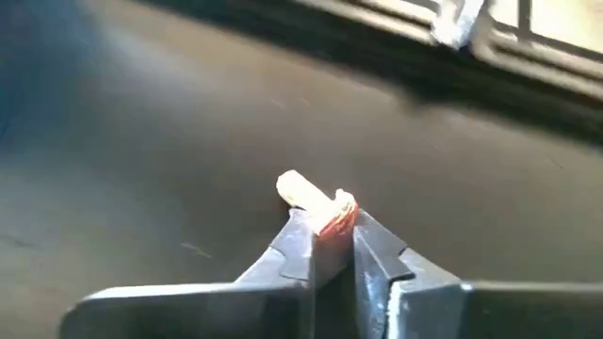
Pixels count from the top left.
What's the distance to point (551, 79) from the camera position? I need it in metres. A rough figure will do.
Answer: 0.14
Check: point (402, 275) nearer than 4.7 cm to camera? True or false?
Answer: False.
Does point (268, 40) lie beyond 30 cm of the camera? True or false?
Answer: False.
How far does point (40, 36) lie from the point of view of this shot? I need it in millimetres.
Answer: 142
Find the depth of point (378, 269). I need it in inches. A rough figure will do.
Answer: 3
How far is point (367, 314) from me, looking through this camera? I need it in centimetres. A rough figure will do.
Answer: 8
